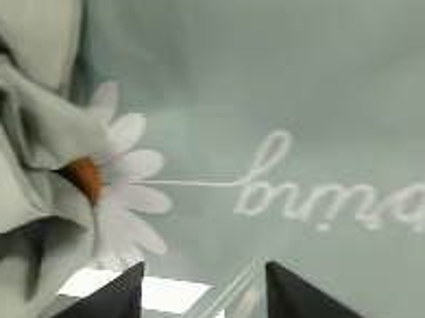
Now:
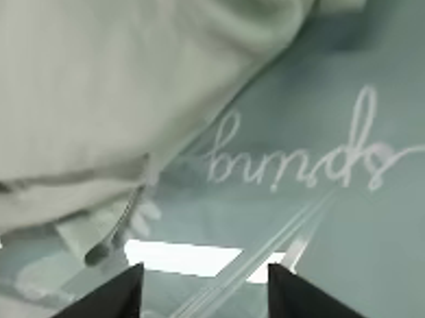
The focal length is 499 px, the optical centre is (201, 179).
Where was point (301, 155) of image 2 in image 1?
[361, 187]
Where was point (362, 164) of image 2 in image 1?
out of view
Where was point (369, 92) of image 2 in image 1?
out of view
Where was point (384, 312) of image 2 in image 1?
out of view
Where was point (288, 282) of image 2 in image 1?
on the gripper
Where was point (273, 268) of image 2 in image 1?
on the gripper
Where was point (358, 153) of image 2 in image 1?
out of view
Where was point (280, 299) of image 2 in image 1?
on the gripper
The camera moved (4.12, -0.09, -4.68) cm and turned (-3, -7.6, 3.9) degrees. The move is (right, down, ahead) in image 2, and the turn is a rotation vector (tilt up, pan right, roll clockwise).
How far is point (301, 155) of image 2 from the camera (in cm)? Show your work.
Match in image 1: (361, 187)
Lens distortion: small
Corrected for the turn = (361, 187) rotated by (3, 7.6, -3.9) degrees = (437, 147)
Disparity in x = 437 - 301 = 136 px
Pixels from centre = 437 - 201 = 236 px
Depth = (focal length * move right - pixels from centre * move ahead) / disparity = (499 * 4.12 - 236 * (-4.68)) / 136 = (2055.88 - (-1104.48)) / 136 = 3160.36 / 136 = 23.2 cm
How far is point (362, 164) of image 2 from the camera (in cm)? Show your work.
Match in image 1: out of view, so can't triangulate
Depth ~ 21.8 cm
